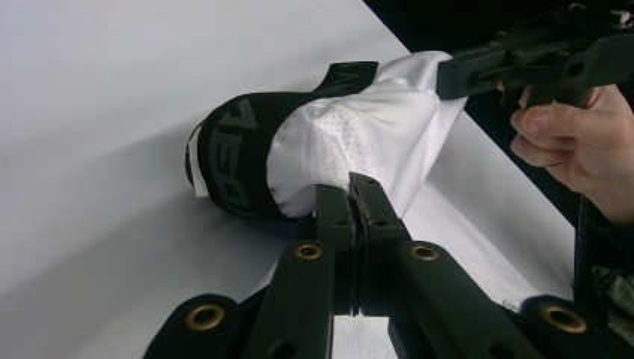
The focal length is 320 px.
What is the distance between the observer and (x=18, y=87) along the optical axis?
152mm

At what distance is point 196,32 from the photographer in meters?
0.23

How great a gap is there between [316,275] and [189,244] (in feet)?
0.37

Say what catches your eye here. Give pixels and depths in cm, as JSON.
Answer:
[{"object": "black lettered waistband", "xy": [239, 150], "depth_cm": 12.3}]

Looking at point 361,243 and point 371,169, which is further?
point 371,169

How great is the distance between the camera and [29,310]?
0.12 m

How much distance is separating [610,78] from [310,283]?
0.772 ft

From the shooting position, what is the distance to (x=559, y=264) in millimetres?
356

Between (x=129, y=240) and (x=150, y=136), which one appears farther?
(x=150, y=136)

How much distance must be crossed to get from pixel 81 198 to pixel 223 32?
0.17 m

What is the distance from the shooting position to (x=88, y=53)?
0.18m

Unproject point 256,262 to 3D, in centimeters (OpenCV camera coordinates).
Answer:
(-3.1, 4.4, 17.1)

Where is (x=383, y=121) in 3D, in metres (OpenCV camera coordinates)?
(0.028, -0.023, 0.132)

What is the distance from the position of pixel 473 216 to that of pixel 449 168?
5.3 centimetres

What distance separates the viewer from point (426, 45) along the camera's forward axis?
0.47 metres

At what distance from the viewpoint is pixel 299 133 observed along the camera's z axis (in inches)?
4.09

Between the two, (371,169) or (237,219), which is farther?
(237,219)

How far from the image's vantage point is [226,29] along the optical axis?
0.831 ft
